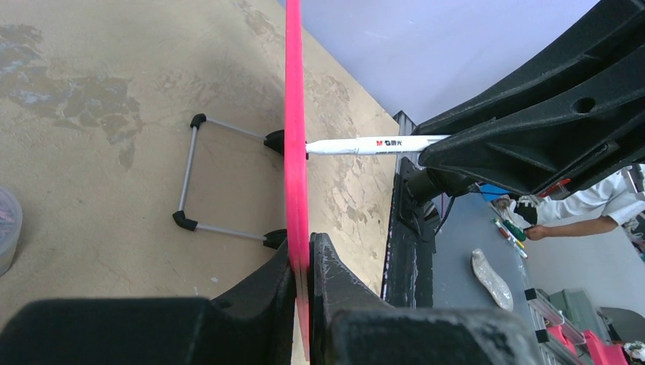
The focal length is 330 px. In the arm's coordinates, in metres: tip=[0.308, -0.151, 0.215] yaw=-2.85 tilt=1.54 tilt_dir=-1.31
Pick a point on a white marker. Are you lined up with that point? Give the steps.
White marker: pixel (392, 144)
Spot straight below the gripper: (164, 337)
Gap right in the image ≈ 0.031 m
Gap up in the image ≈ 0.057 m
Image right, in the arm's axes = (cos(yaw), sin(yaw)) = (cos(-2.85), sin(-2.85)) = (-0.958, -0.287)
Image up, in the arm's axes = (-sin(yaw), cos(yaw)) = (0.287, -0.958)
Move = gap right × image right + gap up × image up = 0.031 × (-0.958, -0.287) + 0.057 × (0.287, -0.958) = (-0.013, -0.064) m
New position = tip + move = (0.308, -0.151) + (-0.013, -0.064) = (0.295, -0.215) m
Distance to move = √((-0.013)² + (-0.064)²) = 0.065 m
Lined up (within 0.02 m)? 0.065 ≥ 0.02, so no
